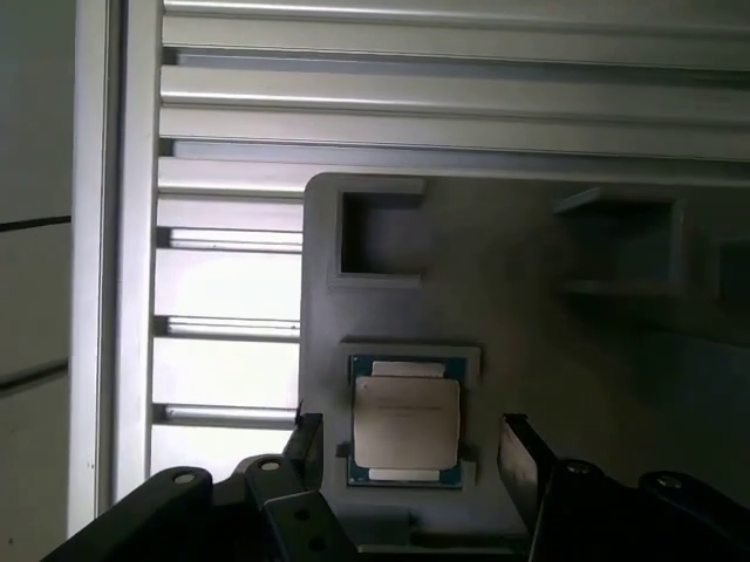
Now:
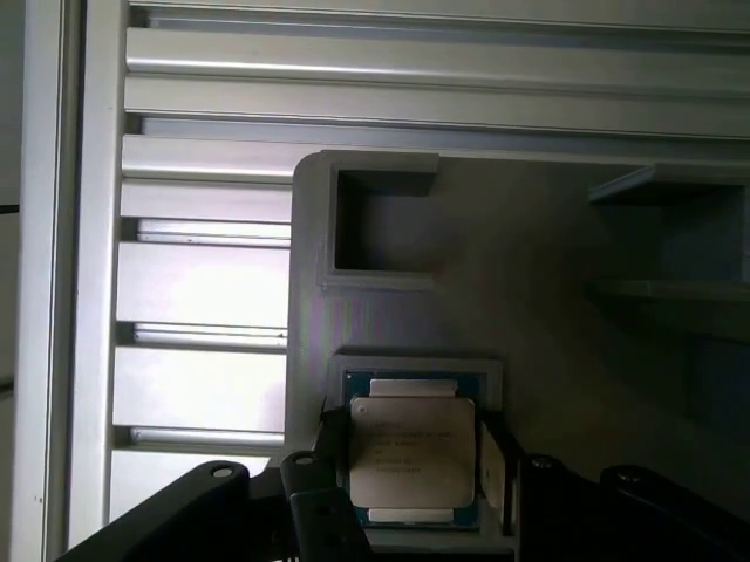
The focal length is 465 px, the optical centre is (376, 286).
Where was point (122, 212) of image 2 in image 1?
[158, 223]
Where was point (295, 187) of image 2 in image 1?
[306, 203]
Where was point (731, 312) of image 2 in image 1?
[675, 306]
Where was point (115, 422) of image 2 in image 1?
[154, 400]
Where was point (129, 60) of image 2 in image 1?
[163, 93]
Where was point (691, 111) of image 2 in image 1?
[644, 135]
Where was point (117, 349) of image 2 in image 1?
[155, 339]
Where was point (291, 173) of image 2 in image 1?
[302, 190]
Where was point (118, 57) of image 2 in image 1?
[154, 91]
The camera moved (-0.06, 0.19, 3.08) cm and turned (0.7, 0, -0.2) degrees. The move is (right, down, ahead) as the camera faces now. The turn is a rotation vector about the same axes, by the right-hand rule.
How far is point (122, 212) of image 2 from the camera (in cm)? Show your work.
Match in image 1: (158, 223)
Lens distortion: small
Corrected for the turn = (158, 223) rotated by (-0.7, 0, 0.2) degrees = (159, 228)
Parallax in x = 159 - 122 = 37 px
Pixels from centre = 159 - 376 = -217 px
Depth = (focal length × move right - pixels from centre × move ahead) / parallax = (465 × (-0.06) - (-217) × 3.08) / 37 = (-27.9 - (-668.36)) / 37 = 640.46 / 37 = 17.3 cm
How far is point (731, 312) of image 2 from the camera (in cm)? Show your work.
Match in image 1: (675, 306)
Lens distortion: small
Corrected for the turn = (675, 306) rotated by (-0.7, 0, 0.2) degrees = (675, 313)
Parallax in x = 675 - 731 = -56 px
Pixels from centre = 675 - 376 = 299 px
Depth = (focal length × move right - pixels from centre × move ahead) / parallax = (465 × (-0.06) - 299 × 3.08) / (-56) = (-27.9 - 920.92) / (-56) = -948.82 / (-56) = 16.9 cm
